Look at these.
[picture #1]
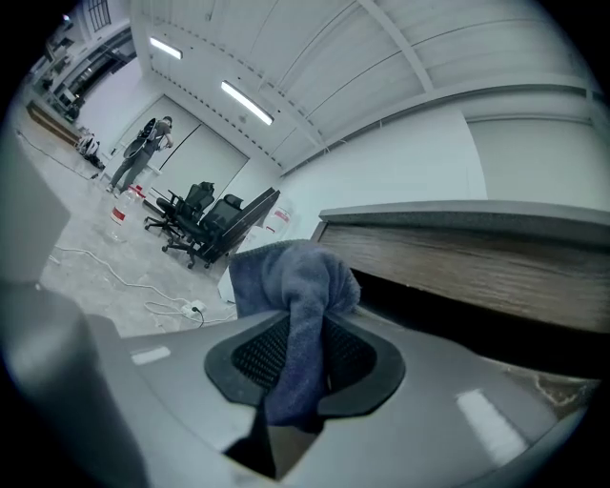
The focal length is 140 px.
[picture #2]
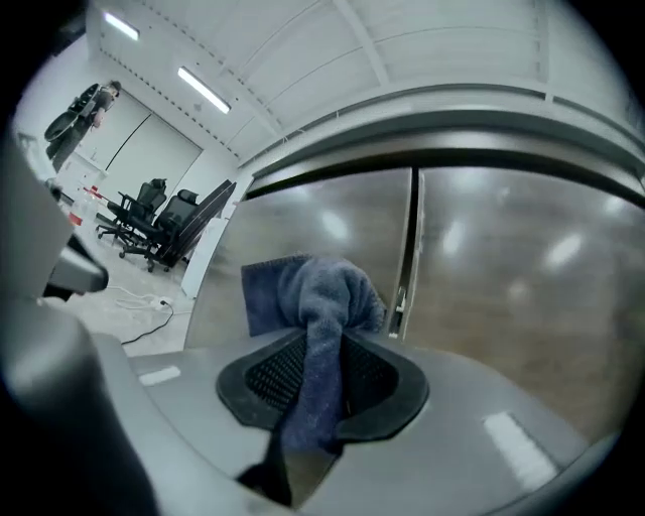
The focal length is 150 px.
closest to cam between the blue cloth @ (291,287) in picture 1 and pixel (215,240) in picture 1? The blue cloth @ (291,287) in picture 1
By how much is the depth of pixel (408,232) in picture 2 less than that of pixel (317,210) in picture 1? 1.27 metres
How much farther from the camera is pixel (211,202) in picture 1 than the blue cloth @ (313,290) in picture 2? 2.21 metres
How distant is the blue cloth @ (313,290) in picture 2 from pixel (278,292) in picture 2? 0.04 metres
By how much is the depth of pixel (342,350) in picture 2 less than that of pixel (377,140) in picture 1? 1.17 metres
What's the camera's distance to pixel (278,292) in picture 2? 0.12 metres
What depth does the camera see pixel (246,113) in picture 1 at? 1.93 metres
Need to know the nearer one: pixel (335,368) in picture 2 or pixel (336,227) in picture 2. Pixel (335,368) in picture 2
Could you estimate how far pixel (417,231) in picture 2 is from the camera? 0.10 metres
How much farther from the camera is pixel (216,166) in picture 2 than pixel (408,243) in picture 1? 2.53 metres
